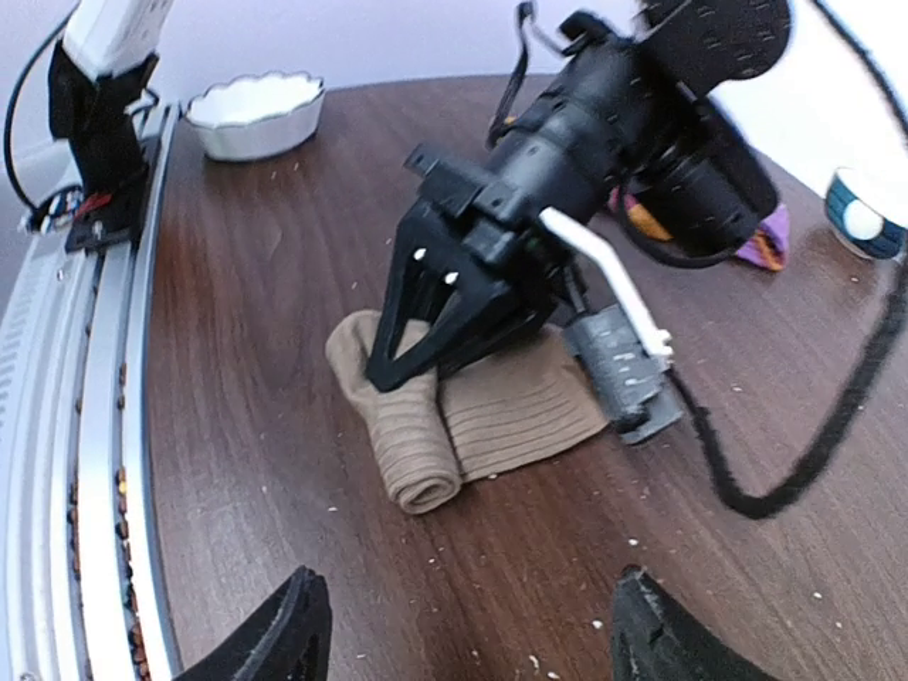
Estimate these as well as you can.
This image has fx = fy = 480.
Does forward motion of 14cm put the gripper's fingertips on the near side of the point level with the white dish at column 260, row 134? Yes or no?
Answer:
yes
Hey, are your fingertips off to the left of the white dish at column 260, row 134? Yes or no?
Answer:
no
Work out the camera-relative left/right, up/down and forward/back move that takes the ribbed tan sock at column 518, row 407 to the spot where the white dish at column 260, row 134 is. (in cm)
Answer:
20cm left; 21cm up; 13cm forward
